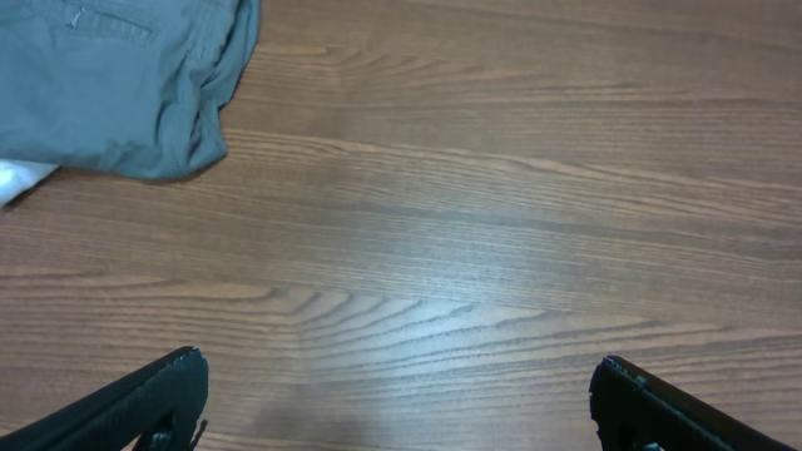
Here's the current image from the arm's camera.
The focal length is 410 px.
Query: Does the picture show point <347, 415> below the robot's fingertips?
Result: Yes.
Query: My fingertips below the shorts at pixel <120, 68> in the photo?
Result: Yes.
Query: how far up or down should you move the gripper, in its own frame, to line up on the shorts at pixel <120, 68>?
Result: 4.1 cm up.
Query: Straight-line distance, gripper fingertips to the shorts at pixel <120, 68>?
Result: 41.2 cm.
